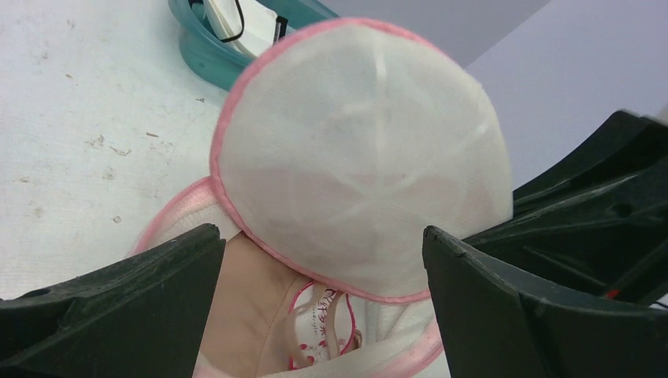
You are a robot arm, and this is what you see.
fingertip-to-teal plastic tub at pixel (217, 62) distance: 14.3 inches
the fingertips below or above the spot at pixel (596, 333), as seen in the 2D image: above
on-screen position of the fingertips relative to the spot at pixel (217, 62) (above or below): below
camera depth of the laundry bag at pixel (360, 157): 6.3 inches
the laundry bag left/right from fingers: right: 0.7 inches
